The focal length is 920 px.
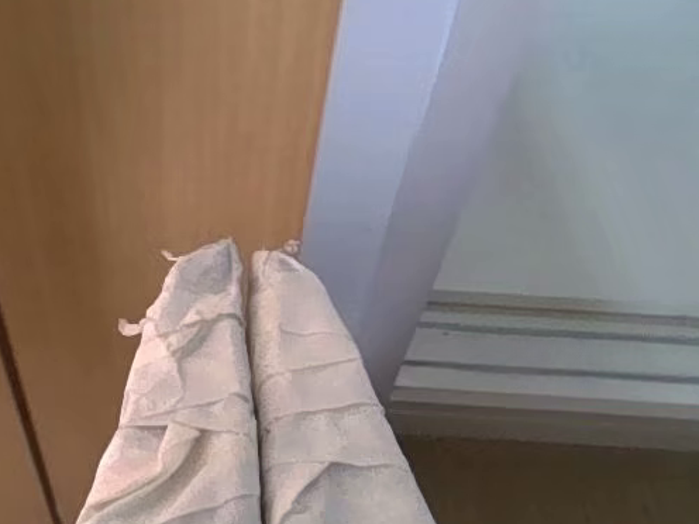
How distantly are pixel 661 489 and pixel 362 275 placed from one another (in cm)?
40.5

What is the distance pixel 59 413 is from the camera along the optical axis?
0.55m

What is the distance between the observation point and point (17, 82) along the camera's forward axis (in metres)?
0.34

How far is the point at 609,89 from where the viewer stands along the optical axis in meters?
1.09

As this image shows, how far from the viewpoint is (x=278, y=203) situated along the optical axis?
1.341 feet

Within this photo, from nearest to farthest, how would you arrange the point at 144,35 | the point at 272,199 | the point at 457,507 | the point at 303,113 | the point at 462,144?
the point at 144,35
the point at 303,113
the point at 272,199
the point at 462,144
the point at 457,507

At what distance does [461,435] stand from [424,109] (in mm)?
433

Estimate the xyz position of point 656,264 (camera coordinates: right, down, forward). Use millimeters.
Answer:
(280, 4, 947)

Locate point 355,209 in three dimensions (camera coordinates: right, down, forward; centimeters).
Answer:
(0.2, -3.2, 58.5)

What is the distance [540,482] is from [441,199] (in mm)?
372

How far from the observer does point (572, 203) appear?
3.210 feet

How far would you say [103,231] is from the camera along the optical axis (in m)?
0.41

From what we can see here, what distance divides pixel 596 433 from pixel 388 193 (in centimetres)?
41.3

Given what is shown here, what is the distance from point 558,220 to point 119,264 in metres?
0.61

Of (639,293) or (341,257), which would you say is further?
(639,293)

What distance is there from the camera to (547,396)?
0.84 m

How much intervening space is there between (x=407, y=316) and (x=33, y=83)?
41.9 centimetres

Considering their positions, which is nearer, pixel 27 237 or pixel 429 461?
pixel 27 237

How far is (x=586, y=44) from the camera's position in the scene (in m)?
1.13

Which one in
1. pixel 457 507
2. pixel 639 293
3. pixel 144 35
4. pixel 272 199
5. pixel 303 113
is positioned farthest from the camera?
pixel 639 293

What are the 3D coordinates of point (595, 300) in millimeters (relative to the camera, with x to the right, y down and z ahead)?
(218, 37, 909)

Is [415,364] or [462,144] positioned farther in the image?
[415,364]

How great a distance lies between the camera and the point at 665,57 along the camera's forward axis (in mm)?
1132
